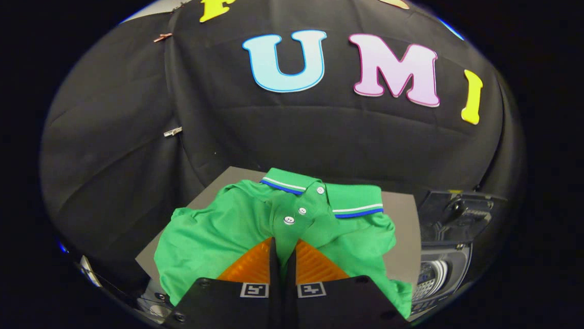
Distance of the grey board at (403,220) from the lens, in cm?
24.7 cm.

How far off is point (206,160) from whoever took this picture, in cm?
118.0 cm.

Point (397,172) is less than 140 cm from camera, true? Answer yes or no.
Yes.

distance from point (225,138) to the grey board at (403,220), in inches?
42.2 in.

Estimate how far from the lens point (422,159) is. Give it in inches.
26.8 in.

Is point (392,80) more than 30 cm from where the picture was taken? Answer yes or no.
Yes.

